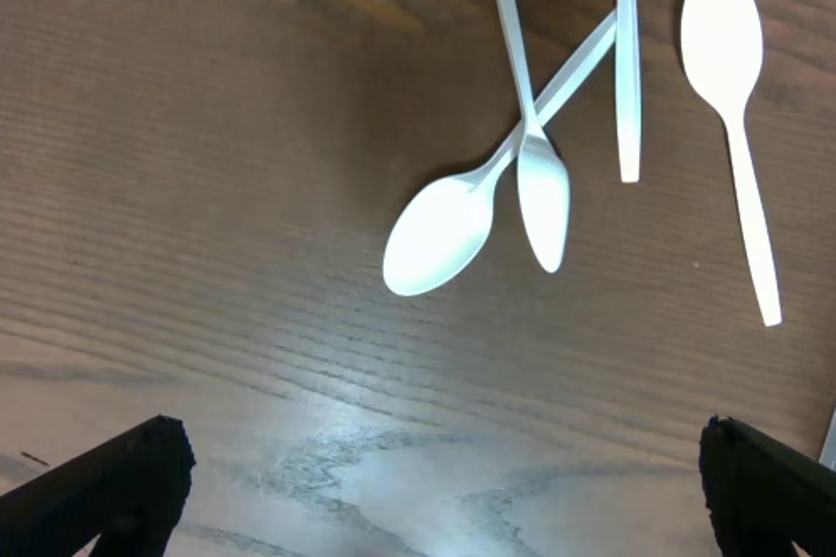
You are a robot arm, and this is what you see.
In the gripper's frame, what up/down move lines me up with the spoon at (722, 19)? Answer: up by 6.0 cm
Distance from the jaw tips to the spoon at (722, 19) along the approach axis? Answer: 19.3 cm
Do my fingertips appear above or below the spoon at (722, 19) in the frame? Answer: below
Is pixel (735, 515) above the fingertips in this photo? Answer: no
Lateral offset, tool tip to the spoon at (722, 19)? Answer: right by 12.7 cm
